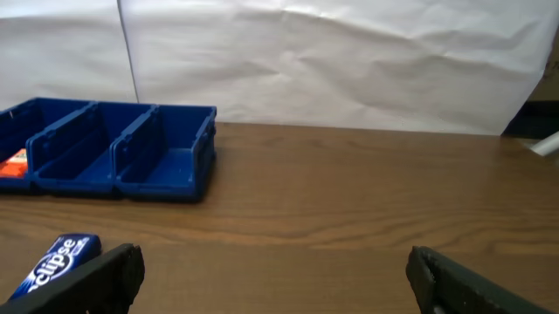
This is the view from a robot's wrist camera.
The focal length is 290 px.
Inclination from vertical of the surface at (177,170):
89°
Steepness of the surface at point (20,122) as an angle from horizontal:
88°
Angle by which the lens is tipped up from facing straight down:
60°
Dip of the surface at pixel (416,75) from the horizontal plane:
90°
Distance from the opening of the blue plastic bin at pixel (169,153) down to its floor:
7.9 centimetres
